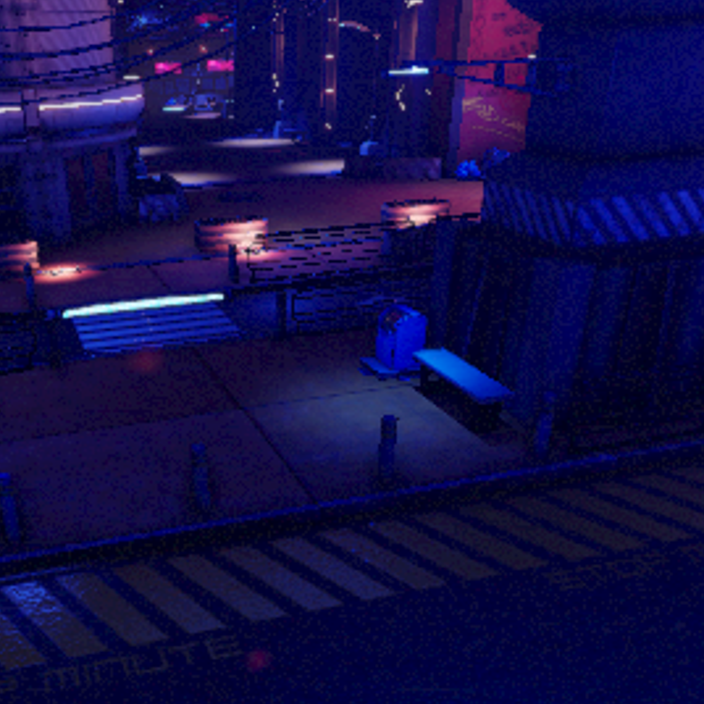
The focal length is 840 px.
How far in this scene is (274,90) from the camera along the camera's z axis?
2282 inches

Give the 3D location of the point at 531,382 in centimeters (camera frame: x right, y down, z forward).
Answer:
(292, 66, 1509)

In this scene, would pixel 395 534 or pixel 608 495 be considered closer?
pixel 395 534

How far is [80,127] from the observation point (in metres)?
27.7

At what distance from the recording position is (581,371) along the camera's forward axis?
15291 mm

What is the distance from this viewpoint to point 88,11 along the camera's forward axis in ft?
92.5

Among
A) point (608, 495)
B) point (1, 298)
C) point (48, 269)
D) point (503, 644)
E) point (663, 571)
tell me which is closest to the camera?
point (503, 644)

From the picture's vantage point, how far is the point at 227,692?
28.1 feet

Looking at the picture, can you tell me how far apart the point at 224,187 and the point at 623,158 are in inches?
1042

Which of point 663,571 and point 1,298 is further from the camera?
point 1,298

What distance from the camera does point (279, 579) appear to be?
10706mm

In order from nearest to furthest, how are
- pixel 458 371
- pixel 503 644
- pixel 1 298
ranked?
pixel 503 644
pixel 458 371
pixel 1 298

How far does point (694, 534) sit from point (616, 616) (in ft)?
8.34

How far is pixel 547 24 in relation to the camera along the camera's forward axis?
15.9 meters

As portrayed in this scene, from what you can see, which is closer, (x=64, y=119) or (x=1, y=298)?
(x=1, y=298)

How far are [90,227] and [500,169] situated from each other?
18.1 metres

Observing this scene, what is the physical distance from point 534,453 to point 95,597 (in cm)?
738

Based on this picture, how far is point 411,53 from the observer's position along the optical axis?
41.2 meters

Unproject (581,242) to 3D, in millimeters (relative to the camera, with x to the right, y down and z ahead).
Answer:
(3540, -1551, 15032)

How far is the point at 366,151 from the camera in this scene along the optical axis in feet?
146

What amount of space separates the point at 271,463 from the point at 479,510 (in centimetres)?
331

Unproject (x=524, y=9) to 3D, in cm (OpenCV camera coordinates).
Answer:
(261, -536, 1600)

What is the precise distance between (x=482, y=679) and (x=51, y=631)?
16.7 feet
